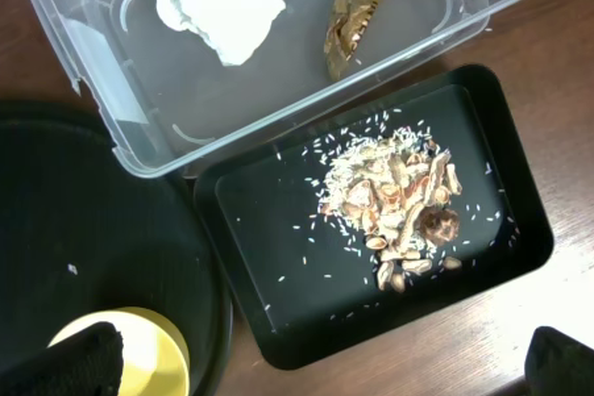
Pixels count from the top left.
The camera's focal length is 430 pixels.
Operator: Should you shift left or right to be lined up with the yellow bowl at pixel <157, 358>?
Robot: left
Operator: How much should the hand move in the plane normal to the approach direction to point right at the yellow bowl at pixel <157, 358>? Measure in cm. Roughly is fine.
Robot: left 15 cm, down 23 cm
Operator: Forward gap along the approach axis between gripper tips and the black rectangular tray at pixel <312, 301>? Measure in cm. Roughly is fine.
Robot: ~25 cm
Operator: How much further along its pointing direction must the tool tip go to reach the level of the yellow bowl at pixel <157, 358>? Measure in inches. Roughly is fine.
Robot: ~9 in
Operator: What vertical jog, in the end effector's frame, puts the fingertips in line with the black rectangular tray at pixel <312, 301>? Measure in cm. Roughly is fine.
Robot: down 19 cm
